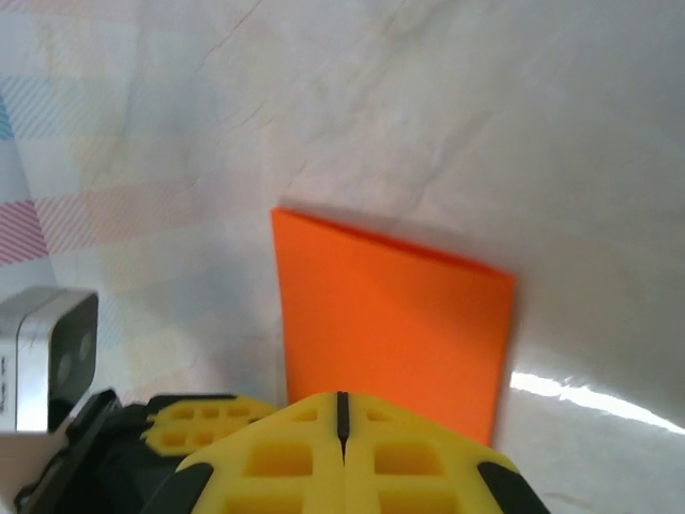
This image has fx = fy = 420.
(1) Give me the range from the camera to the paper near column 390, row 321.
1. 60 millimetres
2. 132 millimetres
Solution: 2
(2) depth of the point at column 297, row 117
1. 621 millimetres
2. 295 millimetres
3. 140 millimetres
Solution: 3
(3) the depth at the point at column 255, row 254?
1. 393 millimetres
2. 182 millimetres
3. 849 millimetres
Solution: 2
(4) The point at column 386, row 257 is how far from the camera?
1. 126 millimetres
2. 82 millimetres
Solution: 1
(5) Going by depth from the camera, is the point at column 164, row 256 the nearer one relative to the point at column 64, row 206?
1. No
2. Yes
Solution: 2
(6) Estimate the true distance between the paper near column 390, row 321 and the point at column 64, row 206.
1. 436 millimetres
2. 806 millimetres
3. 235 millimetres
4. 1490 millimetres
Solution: 1
